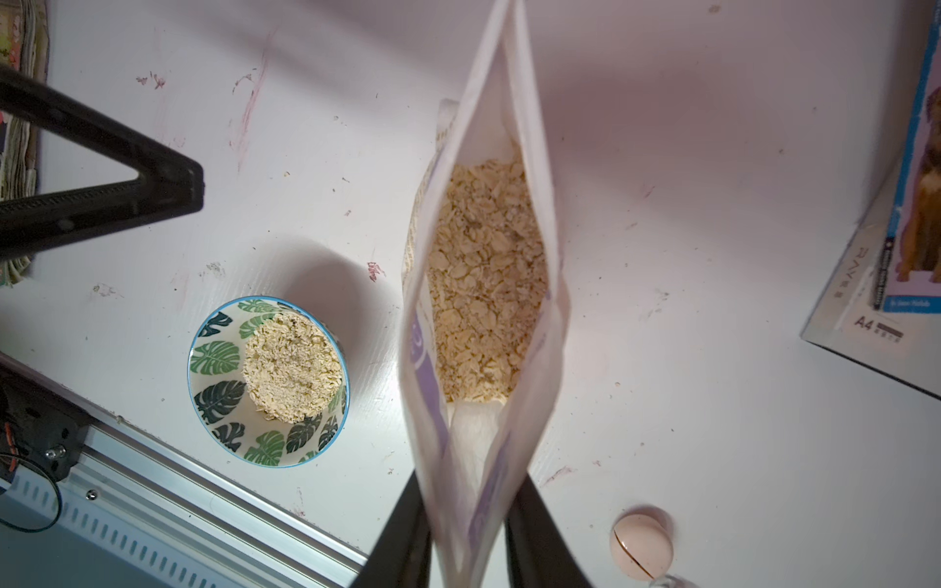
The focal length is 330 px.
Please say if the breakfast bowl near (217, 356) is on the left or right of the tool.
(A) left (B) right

A

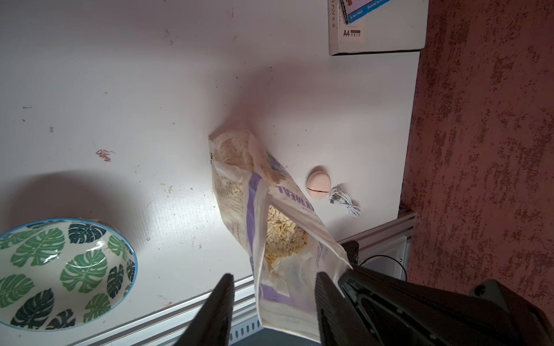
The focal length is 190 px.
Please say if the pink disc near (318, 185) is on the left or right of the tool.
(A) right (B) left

A

